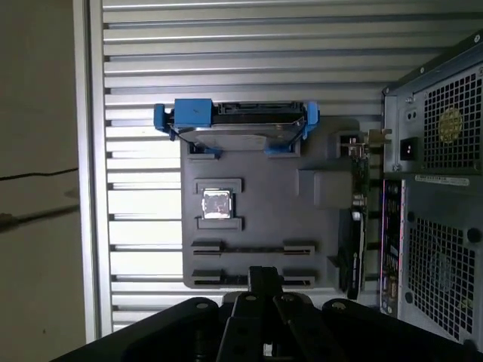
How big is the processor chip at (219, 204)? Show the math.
Actual size ~ 3.6 cm
Edge pixels: (201, 204), (232, 204)
Size in pixels = 232 - 201 = 31 px
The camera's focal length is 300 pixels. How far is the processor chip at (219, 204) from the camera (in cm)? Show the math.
Distance = focal length * actual size / size in pixels = 300 * 3.6 / 31 = 34.8 cm
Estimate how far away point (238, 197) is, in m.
0.362
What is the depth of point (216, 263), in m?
0.366
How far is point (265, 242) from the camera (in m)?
0.364
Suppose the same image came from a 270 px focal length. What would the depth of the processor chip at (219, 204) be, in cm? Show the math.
Distance = focal length * actual size / size in pixels = 270 * 3.6 / 31 = 31.4 cm
